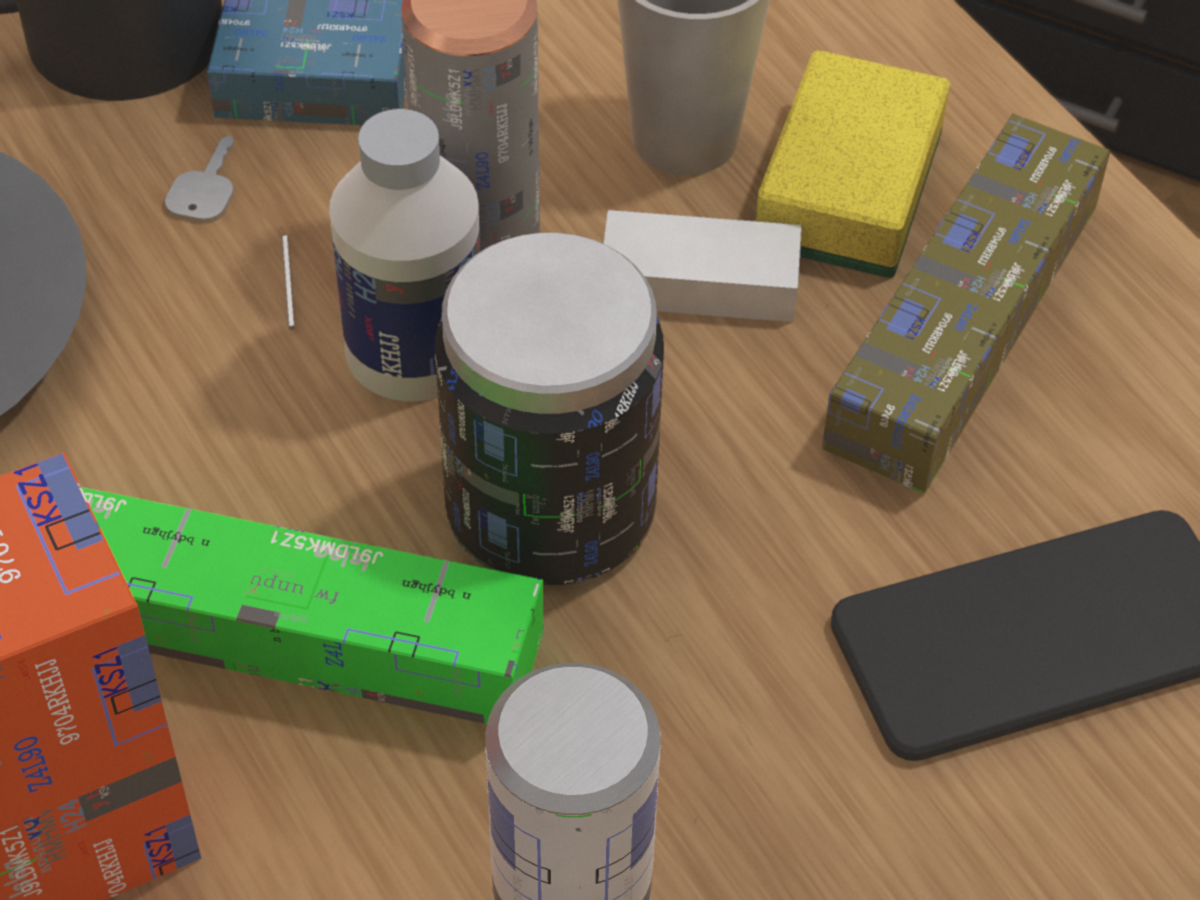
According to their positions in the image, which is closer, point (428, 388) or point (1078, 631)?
point (1078, 631)

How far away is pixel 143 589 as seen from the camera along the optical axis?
850 mm

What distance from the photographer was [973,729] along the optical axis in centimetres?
85.1

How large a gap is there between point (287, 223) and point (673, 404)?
0.636 feet

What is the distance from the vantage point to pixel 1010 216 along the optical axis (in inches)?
38.29

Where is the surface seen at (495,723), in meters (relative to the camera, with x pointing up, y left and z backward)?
(-0.083, 0.032, -0.705)

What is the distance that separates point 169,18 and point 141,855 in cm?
40.7

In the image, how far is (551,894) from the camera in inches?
28.78

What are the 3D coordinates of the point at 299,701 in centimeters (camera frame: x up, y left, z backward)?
(-9.3, 11.1, -86.5)

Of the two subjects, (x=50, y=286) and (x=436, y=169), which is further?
(x=50, y=286)

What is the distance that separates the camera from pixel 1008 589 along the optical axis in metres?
0.890

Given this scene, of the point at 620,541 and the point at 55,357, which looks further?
the point at 55,357

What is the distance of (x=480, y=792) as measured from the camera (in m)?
0.842

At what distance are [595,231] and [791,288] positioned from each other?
3.87 inches

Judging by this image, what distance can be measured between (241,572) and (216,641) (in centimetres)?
2.7

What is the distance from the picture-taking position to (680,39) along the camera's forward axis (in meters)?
0.963

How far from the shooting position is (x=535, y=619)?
85.7 centimetres
